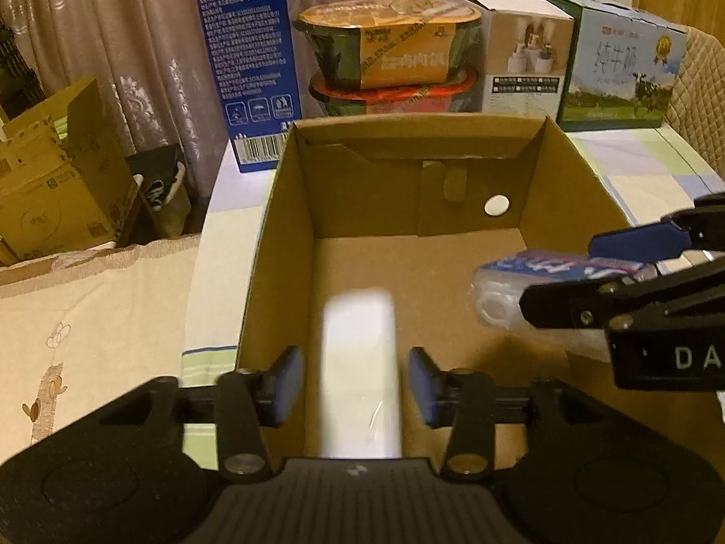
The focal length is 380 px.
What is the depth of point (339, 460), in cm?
6.2
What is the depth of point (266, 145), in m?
0.425
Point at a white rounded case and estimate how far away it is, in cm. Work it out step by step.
Location: (358, 367)
Edge pixels: (320, 373), (398, 373)
Span in pixels = 398 - 320 = 78 px
Physical span ≈ 5.5 cm
Depth = focal length · physical span / span in pixels = 380 · 5.5 / 78 = 26.8 cm
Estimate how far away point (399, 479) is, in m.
0.057
